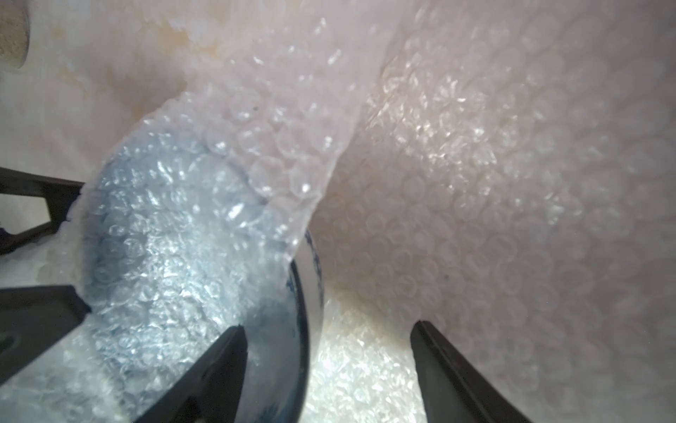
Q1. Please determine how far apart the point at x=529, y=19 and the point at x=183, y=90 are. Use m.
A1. 0.189 meters or so.

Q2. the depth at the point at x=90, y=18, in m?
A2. Its depth is about 0.208 meters.

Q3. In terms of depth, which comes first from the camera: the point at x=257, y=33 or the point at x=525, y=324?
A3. The point at x=525, y=324 sits closer.

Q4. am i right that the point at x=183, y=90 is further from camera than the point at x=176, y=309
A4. Yes

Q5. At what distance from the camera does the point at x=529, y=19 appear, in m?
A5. It's roughly 0.088 meters from the lens.

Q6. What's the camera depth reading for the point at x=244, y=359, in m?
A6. It's 0.095 meters away.

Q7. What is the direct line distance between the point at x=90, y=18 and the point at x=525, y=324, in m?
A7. I get 0.367 meters.

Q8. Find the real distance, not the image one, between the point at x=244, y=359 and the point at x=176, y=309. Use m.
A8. Just about 0.038 meters.

